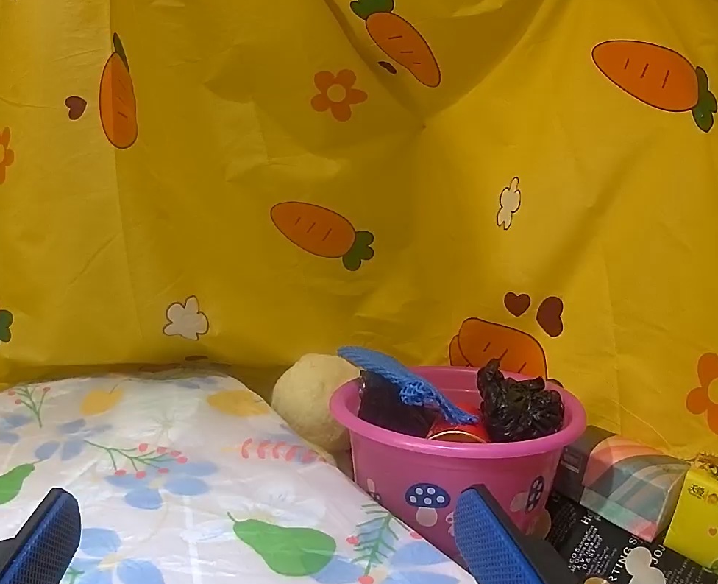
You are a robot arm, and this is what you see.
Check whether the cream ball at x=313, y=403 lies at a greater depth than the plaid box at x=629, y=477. Yes
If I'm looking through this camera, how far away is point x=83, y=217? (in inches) 19.2
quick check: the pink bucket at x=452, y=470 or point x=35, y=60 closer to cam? pink bucket at x=452, y=470
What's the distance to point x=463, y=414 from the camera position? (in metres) 0.365
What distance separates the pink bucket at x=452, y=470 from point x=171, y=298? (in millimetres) 416
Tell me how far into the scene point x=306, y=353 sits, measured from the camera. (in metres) 0.708
